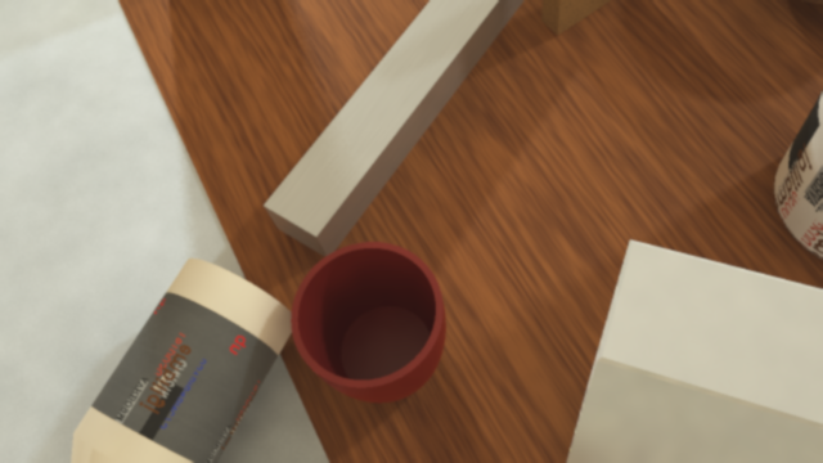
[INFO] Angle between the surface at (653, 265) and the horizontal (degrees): 0
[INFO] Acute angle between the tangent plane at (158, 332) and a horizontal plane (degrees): 19
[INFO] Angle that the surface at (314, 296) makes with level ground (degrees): 88
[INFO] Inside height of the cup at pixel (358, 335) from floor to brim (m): 0.042
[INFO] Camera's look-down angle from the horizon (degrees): 62
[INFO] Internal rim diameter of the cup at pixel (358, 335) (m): 0.048
